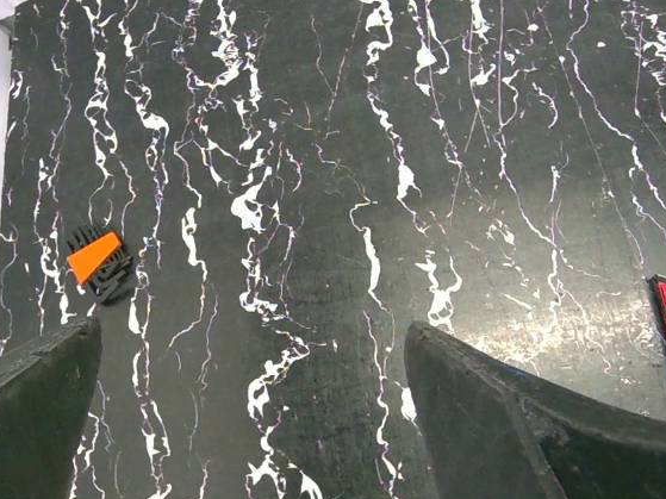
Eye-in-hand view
Prompt: Distance of pixel column 529, row 299 from the lens (millimeters)? A rough figure will do. Answer in a sentence.
Response: The distance from the camera to pixel column 529, row 299 comes out to 354 mm.

Prompt: I want to know how far pixel column 347, row 399 is from the camera. Answer in millimeters. A rough figure will do. Answer in a sentence.
Response: In this image, the depth of pixel column 347, row 399 is roughly 353 mm.

Prompt: What distance is there between pixel column 515, row 217 and pixel column 347, row 399 (millimeters)? A rough figure will do. Answer in a sentence.
Response: The segment joining pixel column 515, row 217 and pixel column 347, row 399 has a length of 170 mm.

Prompt: pixel column 515, row 217 or pixel column 7, row 404 nearer to camera
Answer in a sentence.
Response: For pixel column 515, row 217 versus pixel column 7, row 404, closer to the camera is pixel column 7, row 404.

Prompt: the depth at pixel column 293, row 137 (millimeters)? A rough figure will do. Answer in a sentence.
Response: Relative to the camera, pixel column 293, row 137 sits at a depth of 432 mm.

Prompt: What depth does the camera see pixel column 161, row 385 at (millimeters)? A rough figure will do. Answer in a sentence.
Response: Seen from the camera, pixel column 161, row 385 lies at a depth of 381 mm.

